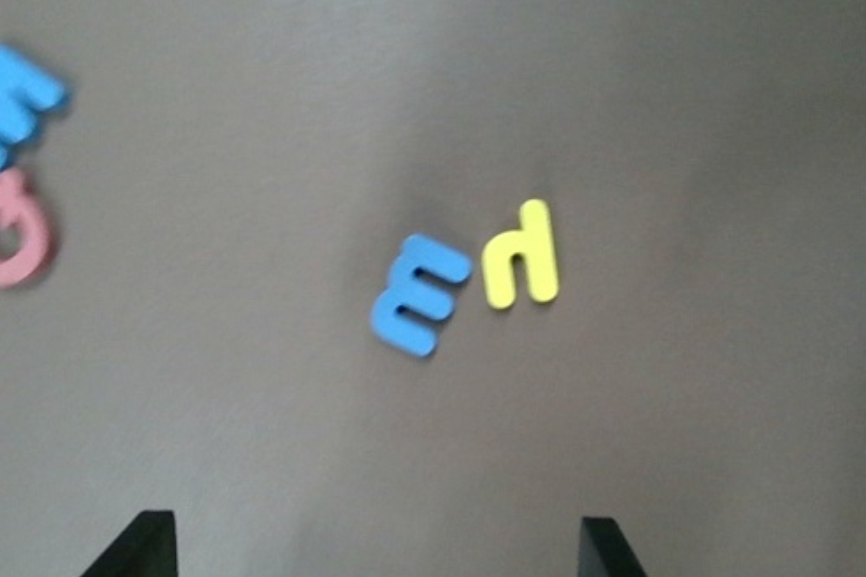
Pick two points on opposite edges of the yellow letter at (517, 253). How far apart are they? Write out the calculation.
Physical size ≈ 2.3 cm
Edges: (482, 259), (552, 249)
Size in the image = √((552 − 482)² + (259 − 249)²) = 71 px
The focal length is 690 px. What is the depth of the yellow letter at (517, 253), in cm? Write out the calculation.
Distance = focal length × physical size ÷ size in the image = 690 × 2.3 ÷ 71 = 22.4 cm
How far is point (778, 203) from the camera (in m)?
0.23
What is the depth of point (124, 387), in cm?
23.8
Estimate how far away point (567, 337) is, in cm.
23.3
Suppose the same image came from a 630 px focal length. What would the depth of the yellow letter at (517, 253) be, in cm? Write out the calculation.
Distance = focal length × physical size ÷ size in the image = 630 × 2.3 ÷ 71 = 20.4 cm
